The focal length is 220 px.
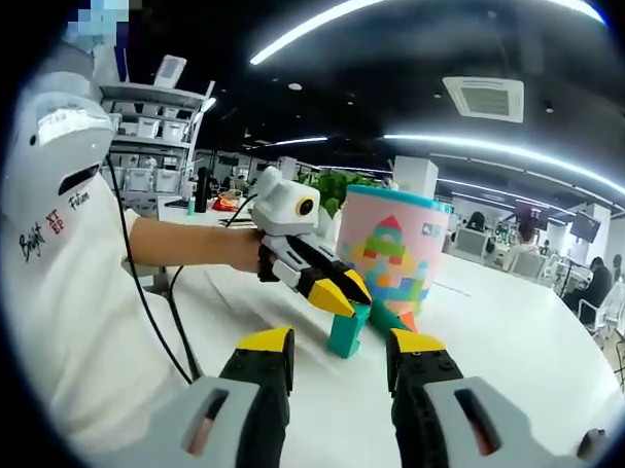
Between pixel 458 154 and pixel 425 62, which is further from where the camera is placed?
pixel 458 154

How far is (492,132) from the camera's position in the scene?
7.387 ft

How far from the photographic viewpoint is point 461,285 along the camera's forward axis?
0.531 metres

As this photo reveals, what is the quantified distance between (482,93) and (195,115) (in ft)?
11.371

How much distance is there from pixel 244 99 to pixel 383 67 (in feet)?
9.516

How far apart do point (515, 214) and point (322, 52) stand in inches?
225.75

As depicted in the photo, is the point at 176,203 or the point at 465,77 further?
the point at 465,77

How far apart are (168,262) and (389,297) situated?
0.357 meters

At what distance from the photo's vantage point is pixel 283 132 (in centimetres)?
510.8

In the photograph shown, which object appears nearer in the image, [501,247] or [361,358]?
[361,358]

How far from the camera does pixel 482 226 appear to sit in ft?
7.049

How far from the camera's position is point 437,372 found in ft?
0.200

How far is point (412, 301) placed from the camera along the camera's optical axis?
319mm

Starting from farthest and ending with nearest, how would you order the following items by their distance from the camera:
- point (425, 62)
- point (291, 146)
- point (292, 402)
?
point (291, 146) > point (425, 62) > point (292, 402)

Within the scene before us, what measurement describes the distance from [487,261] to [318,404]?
9.651ft

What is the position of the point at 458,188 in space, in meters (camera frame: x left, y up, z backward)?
(-3.800, 1.199, -4.624)

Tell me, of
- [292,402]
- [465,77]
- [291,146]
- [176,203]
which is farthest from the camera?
[291,146]

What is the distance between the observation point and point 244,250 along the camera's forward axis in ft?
0.926

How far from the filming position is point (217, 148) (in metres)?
4.866

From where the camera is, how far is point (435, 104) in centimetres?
233.7

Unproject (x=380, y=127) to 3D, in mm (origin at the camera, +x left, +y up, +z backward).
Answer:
(-1351, 2199, -3866)

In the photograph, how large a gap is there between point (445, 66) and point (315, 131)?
3732mm

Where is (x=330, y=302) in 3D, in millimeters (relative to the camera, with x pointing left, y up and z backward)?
(-17, -69, -208)
